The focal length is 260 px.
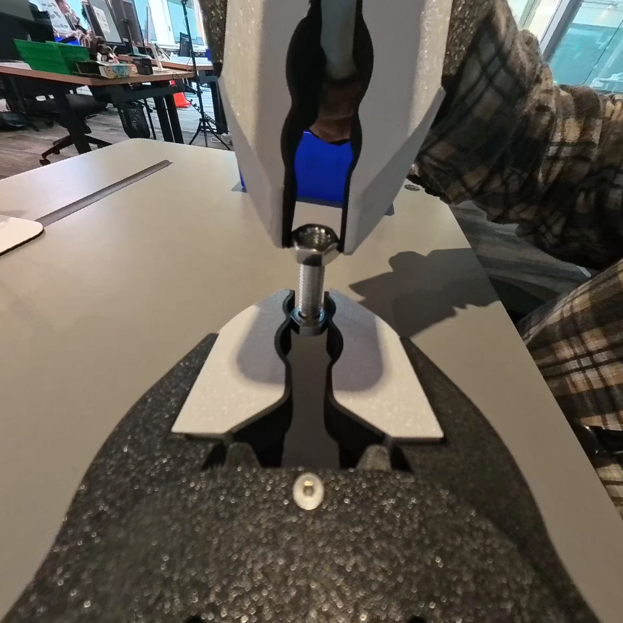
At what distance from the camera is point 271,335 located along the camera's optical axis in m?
0.094

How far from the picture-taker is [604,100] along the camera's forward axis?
0.226 meters

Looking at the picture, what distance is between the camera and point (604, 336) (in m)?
0.238

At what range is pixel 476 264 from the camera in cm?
36.3

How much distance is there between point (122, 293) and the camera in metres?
0.264

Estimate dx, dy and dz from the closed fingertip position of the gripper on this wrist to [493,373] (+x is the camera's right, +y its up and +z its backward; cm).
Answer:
(16.2, -6.5, -8.9)

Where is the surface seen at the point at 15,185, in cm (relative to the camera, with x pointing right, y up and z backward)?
(-46.9, 19.9, -41.4)

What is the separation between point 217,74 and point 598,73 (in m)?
4.217

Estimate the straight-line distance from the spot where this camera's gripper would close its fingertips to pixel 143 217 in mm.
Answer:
359

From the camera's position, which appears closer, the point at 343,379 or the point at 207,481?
the point at 207,481

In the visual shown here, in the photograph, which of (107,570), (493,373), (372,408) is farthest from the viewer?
(493,373)

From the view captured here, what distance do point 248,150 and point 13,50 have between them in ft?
11.912

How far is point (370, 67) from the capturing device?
8.3cm

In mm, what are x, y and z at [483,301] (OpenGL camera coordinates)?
(202, 12, -307)

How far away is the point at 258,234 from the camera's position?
37.3cm

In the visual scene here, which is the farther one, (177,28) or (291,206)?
(177,28)

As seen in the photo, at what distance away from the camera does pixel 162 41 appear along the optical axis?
4.527 meters

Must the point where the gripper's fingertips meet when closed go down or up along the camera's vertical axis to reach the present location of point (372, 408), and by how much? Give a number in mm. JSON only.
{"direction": "down", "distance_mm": 35}

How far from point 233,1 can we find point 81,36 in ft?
11.403

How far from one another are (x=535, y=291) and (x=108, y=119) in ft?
17.784

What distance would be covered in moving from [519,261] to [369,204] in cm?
233.6

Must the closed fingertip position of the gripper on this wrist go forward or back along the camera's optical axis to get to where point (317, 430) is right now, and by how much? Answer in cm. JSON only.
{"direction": "forward", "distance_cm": 4.0}

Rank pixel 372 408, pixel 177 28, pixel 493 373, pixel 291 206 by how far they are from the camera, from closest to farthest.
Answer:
pixel 372 408 < pixel 291 206 < pixel 493 373 < pixel 177 28

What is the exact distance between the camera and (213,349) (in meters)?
0.087

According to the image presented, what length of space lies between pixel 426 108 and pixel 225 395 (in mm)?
102

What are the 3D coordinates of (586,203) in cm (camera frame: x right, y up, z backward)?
(26.8, 10.5, -25.5)

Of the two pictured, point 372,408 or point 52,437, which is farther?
point 52,437
